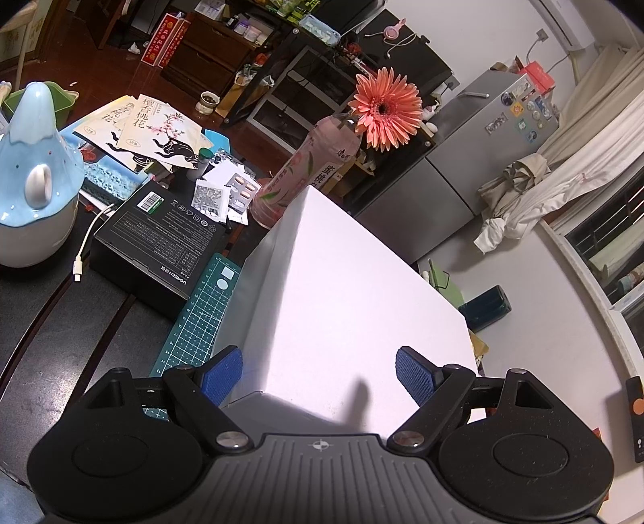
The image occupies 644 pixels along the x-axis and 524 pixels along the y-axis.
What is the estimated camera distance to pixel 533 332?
3.365 ft

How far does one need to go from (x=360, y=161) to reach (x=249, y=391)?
1748 millimetres

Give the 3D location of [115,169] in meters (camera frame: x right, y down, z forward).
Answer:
(-0.212, -0.115, 0.239)

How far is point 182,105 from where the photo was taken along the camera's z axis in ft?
4.339

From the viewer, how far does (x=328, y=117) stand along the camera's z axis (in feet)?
1.075

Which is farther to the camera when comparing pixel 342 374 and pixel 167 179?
pixel 167 179

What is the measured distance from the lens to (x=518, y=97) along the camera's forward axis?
1070 millimetres

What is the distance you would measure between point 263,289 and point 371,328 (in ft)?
0.278

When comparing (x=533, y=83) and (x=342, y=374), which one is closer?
(x=342, y=374)

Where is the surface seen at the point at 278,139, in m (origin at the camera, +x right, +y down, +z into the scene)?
(-0.280, -0.925, 1.783)

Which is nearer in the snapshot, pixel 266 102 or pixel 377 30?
pixel 377 30

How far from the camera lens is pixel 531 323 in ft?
3.454

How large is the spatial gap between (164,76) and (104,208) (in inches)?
71.37

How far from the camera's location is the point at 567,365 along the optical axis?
0.818 m

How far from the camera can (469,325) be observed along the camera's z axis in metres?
1.231

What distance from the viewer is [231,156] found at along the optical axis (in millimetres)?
441

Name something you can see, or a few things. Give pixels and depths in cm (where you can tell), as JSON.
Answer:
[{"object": "blue-and-white ceramic pot", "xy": [32, 181]}, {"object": "gerbera", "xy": [384, 109], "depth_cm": 29.5}, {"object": "green cutting mat", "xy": [201, 319], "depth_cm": 26.8}, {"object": "white cable", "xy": [78, 267]}, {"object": "black product box", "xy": [157, 242], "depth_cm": 22.8}, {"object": "large white carton", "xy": [354, 290], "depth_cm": 23.2}]

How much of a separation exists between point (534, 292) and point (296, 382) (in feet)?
4.487
